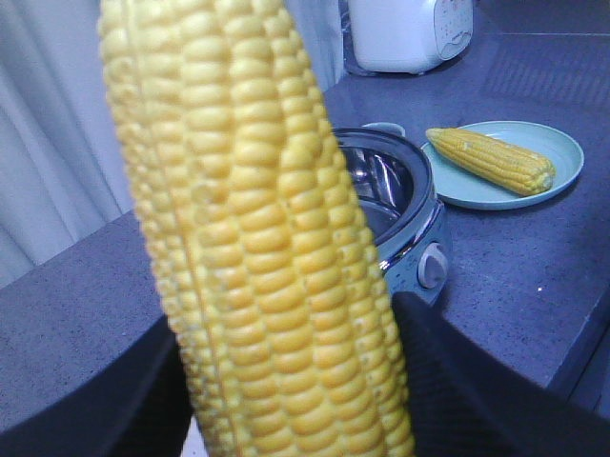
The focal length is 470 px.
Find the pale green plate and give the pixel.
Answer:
[562, 151]

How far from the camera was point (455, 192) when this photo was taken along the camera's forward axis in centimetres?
59.0

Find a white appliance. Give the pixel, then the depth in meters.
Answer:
[409, 32], 0.866 meters

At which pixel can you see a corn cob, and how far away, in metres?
(258, 238), 0.085 metres

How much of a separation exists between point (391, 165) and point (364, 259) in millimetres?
409

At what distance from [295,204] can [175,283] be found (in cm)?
2.8

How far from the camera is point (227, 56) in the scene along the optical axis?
0.267 ft

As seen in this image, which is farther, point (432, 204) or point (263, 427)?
point (432, 204)

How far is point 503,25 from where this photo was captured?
102.1 centimetres

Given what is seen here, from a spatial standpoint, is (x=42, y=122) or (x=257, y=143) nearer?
(x=257, y=143)

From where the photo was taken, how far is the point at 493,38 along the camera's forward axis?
0.978 m

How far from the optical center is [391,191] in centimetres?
49.6

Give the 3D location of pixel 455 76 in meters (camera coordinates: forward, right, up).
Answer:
(0.880, 0.303, 0.252)

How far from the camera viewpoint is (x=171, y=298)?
93mm

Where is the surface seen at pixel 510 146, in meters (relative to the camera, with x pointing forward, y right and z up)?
(0.569, 0.263, 0.078)

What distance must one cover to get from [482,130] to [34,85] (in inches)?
25.00

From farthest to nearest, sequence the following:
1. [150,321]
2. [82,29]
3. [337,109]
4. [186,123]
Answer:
[337,109]
[82,29]
[150,321]
[186,123]

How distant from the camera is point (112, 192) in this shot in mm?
771

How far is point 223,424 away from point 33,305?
649 millimetres

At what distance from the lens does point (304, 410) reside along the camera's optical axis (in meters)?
0.088
